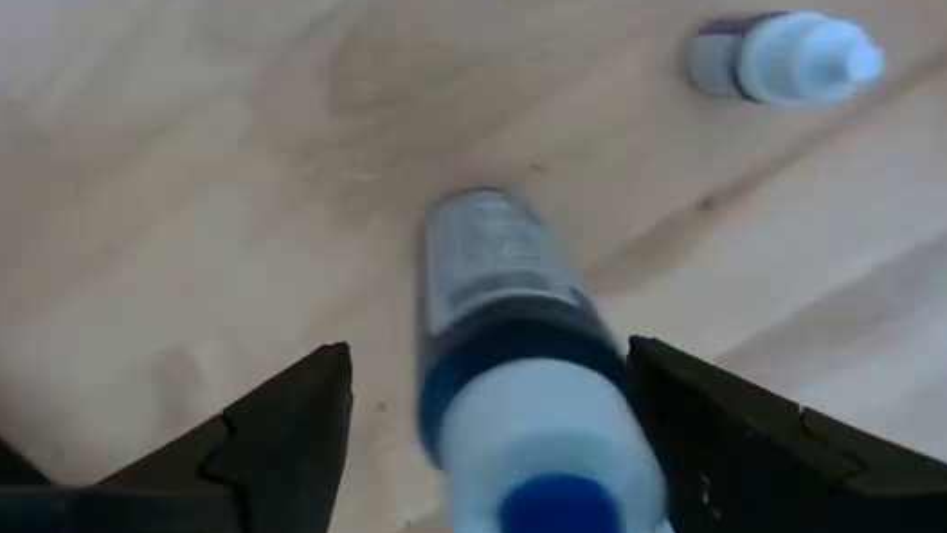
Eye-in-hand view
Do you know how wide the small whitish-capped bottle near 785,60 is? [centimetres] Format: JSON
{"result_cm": 1.8}
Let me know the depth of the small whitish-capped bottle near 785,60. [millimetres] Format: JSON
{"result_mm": 112}
